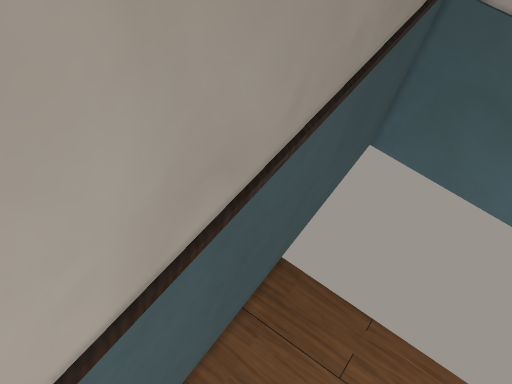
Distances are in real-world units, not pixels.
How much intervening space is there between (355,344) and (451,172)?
1165 millimetres

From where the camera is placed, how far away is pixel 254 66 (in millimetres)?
823

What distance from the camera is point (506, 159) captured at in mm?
2432

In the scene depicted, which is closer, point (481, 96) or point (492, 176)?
point (481, 96)

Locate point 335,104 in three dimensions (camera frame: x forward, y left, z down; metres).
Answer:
(1.442, -0.239, -0.263)

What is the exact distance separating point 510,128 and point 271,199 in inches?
60.18

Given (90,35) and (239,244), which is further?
(239,244)

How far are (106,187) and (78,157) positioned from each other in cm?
9.3

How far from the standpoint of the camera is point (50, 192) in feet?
1.755

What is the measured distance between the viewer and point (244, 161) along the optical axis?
106.5cm

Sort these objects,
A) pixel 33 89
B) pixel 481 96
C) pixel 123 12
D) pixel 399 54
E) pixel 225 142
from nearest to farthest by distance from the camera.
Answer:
pixel 33 89
pixel 123 12
pixel 225 142
pixel 399 54
pixel 481 96

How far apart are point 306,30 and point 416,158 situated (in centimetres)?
198.3

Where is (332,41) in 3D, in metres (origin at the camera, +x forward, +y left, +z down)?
(1.130, -0.180, -0.354)

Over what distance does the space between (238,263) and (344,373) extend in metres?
0.830

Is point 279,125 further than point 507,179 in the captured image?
No

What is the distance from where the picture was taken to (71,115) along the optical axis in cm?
49.4

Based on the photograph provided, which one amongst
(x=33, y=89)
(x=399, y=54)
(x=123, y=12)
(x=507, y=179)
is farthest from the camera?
(x=507, y=179)

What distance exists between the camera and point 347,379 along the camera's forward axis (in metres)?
1.987

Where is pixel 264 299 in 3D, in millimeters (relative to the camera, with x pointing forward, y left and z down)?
(2147, -38, 480)

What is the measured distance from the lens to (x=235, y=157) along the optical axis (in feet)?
3.278

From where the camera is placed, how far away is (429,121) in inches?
100.47

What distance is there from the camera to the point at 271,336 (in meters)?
2.047

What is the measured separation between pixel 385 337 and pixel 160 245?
1532mm
